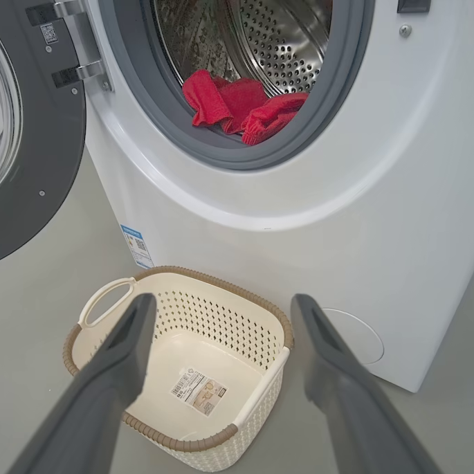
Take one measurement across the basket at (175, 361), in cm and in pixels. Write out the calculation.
True span: about 22.1 cm
Endpoints: (137, 431), (221, 280)
Span in the image = sqrt((221 - 137)^2 + (431 - 280)^2) = 173 px
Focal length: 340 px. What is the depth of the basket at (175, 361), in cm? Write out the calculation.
Distance = focal length * true span / span in the image = 340 * 22.1 / 173 = 43.4 cm
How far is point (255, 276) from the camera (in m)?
0.493
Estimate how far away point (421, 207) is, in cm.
28.6
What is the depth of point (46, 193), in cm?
47.2
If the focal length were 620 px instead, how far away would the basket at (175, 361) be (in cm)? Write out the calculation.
Distance = focal length * true span / span in the image = 620 * 22.1 / 173 = 79.2 cm
